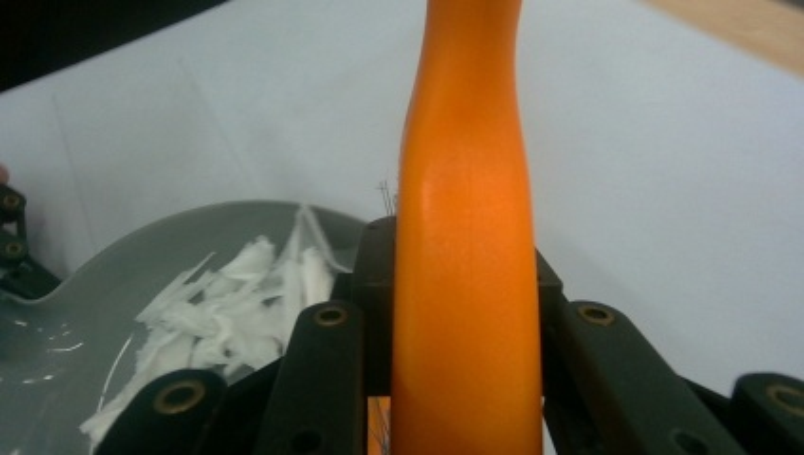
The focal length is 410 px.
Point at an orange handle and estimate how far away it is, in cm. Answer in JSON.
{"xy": [467, 374], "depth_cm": 6.6}
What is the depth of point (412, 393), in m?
0.068
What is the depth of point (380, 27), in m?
0.298
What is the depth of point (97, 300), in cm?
18.9
